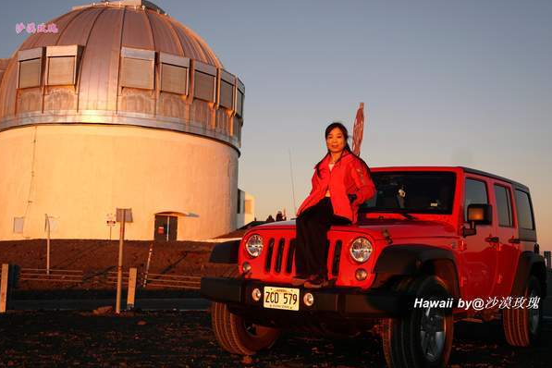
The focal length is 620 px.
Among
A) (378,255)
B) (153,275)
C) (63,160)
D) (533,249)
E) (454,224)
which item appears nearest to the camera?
(378,255)

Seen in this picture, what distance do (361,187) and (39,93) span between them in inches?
1224

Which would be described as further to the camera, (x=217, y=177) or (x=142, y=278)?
(x=217, y=177)

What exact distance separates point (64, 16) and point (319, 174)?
115 ft

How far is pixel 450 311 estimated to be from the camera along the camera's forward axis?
20.9ft

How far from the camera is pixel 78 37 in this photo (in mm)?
34226

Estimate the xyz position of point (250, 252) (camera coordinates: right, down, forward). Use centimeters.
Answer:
(-28, 73, 655)

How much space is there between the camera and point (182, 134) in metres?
34.7

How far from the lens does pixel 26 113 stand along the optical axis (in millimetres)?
33954

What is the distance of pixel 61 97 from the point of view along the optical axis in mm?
33144

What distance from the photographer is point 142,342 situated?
802 cm

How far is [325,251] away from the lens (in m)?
5.87

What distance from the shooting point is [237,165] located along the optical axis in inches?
1550

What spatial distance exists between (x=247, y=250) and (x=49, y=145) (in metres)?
29.2

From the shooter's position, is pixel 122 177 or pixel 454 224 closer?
pixel 454 224

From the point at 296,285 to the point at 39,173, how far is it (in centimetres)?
2997

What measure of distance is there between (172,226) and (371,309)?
29.7 meters

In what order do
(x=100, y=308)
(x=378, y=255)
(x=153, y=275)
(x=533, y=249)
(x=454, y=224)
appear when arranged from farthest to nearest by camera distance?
(x=153, y=275) → (x=100, y=308) → (x=533, y=249) → (x=454, y=224) → (x=378, y=255)

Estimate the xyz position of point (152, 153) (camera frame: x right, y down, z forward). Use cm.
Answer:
(-675, -169, 3351)

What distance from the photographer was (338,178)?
253 inches

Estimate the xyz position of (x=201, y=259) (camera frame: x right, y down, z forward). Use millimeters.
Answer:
(-3325, 3345, 27318)

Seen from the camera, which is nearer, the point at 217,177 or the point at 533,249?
the point at 533,249

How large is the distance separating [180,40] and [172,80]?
3.64 meters
